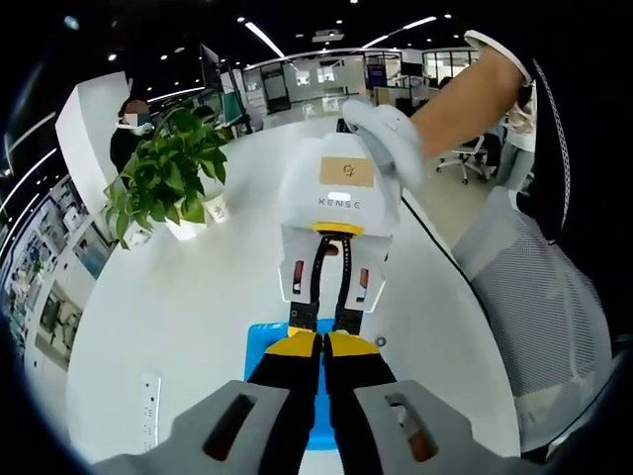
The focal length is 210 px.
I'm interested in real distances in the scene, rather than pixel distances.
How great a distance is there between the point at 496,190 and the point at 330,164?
33.1 centimetres

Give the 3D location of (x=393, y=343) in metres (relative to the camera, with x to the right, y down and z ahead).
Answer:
(0.103, 0.150, 0.256)

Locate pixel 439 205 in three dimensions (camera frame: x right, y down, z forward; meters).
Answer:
(1.028, -0.283, 1.573)

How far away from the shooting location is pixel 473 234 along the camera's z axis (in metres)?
0.306

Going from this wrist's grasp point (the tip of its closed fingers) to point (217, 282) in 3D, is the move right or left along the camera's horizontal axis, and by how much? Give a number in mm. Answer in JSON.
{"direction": "left", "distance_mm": 218}

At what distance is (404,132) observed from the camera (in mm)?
88

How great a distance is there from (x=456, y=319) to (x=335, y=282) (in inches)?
8.43

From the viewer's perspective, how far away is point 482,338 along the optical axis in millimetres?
218

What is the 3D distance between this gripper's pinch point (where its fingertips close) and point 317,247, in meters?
0.069

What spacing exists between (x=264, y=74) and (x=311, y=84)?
52.22 inches

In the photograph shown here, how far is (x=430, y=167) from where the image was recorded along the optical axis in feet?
6.783

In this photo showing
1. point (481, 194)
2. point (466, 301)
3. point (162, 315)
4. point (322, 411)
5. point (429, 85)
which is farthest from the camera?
point (429, 85)

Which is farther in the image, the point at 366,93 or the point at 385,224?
the point at 366,93

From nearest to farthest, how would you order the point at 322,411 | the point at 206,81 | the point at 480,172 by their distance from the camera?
the point at 322,411 < the point at 206,81 < the point at 480,172

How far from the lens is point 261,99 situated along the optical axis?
4.610 m

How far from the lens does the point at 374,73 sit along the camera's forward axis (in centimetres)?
389.1

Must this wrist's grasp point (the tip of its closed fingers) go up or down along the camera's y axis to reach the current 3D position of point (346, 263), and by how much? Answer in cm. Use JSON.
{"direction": "up", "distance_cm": 3.9}

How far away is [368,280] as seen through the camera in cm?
15.5

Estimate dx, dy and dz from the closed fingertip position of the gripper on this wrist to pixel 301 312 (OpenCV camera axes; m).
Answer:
(-0.019, 0.001, 0.044)

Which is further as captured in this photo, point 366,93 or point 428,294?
point 366,93

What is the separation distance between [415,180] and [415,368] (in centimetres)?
25.3

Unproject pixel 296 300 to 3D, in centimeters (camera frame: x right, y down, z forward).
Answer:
(-1.9, 5.0, 16.1)

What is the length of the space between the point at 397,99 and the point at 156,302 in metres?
5.360

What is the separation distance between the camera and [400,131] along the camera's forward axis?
88 millimetres

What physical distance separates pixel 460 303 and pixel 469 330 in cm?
5.0

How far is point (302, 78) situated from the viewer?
4273 millimetres
